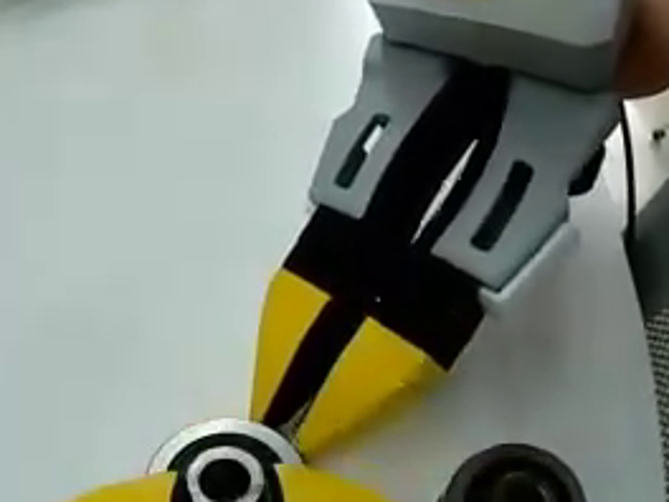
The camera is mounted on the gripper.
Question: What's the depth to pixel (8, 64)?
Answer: 39.7 centimeters

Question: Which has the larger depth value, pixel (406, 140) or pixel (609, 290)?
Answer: pixel (609, 290)

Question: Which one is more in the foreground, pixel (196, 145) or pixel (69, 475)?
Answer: pixel (69, 475)

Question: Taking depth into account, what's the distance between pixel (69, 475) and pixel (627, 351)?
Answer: 20.2 centimeters

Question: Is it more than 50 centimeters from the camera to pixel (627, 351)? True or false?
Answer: false

